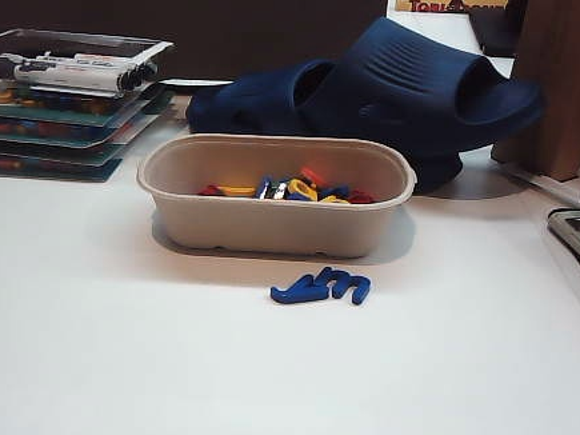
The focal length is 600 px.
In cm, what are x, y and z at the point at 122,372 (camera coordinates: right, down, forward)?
(-8.9, 8.2, 31.3)

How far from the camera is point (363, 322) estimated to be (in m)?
0.358

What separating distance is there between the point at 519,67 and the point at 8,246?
435mm

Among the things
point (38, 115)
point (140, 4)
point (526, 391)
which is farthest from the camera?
point (140, 4)

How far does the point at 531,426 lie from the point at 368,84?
28.6 cm

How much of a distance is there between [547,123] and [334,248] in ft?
0.780

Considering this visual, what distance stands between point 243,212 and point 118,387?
0.139m

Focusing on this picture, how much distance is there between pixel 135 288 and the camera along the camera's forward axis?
14.96 inches

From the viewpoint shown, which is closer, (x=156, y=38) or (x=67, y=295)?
(x=67, y=295)

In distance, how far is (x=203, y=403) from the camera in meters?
0.296

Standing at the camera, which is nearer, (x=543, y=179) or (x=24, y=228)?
(x=24, y=228)

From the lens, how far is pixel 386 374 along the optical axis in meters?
0.321

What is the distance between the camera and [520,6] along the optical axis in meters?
1.037

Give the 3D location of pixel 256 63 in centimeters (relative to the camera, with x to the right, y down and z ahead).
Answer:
(-3.8, -17.1, 68.8)

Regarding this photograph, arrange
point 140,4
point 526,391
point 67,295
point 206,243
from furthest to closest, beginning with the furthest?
point 140,4, point 206,243, point 67,295, point 526,391

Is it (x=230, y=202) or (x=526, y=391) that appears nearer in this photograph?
(x=526, y=391)

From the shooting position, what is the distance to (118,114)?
0.544m

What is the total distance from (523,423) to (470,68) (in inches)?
11.74

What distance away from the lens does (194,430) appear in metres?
0.281

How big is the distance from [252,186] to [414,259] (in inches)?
5.68

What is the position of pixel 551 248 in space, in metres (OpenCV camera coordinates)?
(0.185, 0.023, 0.442)

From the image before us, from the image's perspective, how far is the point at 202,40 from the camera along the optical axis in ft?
2.223

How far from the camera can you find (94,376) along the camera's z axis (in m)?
0.309
